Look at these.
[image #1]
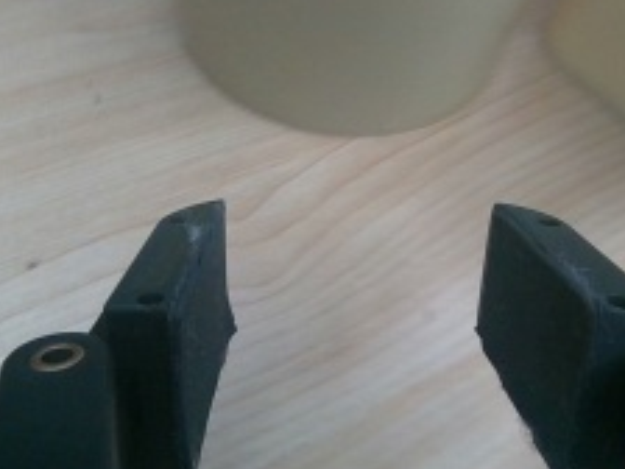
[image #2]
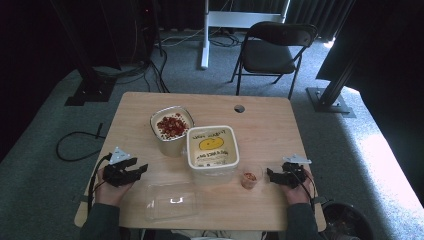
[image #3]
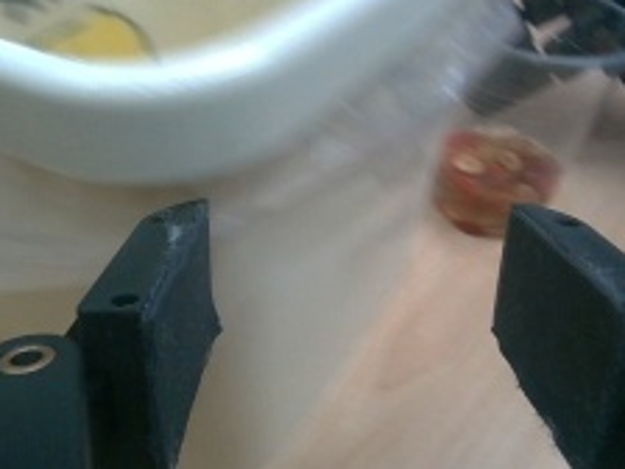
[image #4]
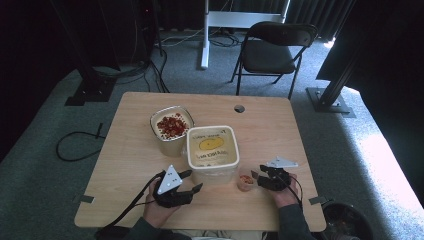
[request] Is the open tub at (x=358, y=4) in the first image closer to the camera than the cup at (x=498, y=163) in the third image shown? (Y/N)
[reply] Y.
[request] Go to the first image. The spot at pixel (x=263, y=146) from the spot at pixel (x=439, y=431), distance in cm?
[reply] 11 cm.
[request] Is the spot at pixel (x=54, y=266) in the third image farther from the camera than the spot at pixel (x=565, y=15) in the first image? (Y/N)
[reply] N.
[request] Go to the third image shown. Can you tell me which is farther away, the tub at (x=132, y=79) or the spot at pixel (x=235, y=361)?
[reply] The spot at pixel (x=235, y=361).
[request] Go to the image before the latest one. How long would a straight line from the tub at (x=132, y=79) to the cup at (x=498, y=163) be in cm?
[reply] 22 cm.
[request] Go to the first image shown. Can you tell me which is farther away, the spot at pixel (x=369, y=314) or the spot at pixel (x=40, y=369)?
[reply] The spot at pixel (x=369, y=314).
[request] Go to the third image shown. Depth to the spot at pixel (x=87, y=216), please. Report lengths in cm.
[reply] 11 cm.
